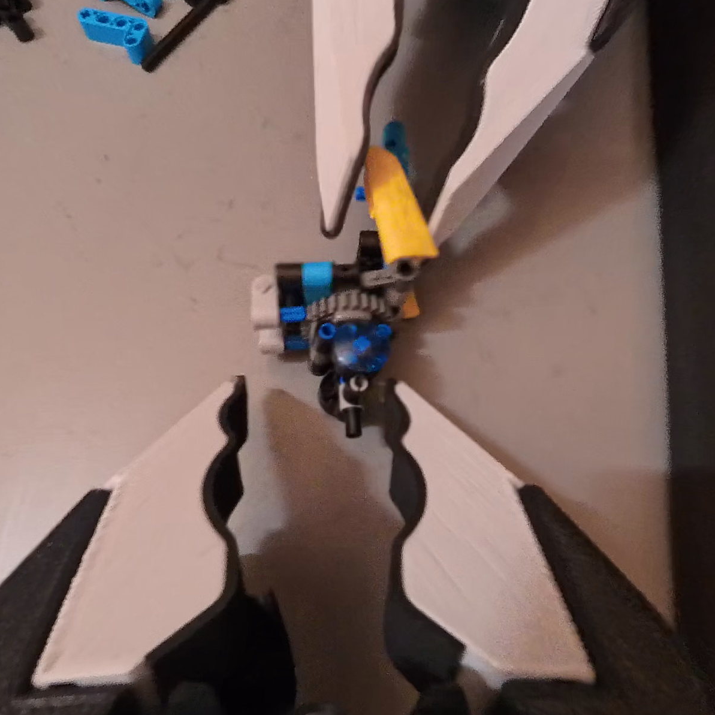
Distance of the spot at pixel (662,207) from the lens?
Answer: 201 mm
How far off is the spot at pixel (589,228) from the spot at pixel (247,187)?
Answer: 132 mm
Who's farther from the camera here, the spot at pixel (177,389) or the spot at pixel (199,492)?
Answer: the spot at pixel (177,389)
Does the spot at pixel (589,228) lie beyond 80 mm of the camera?
Answer: yes
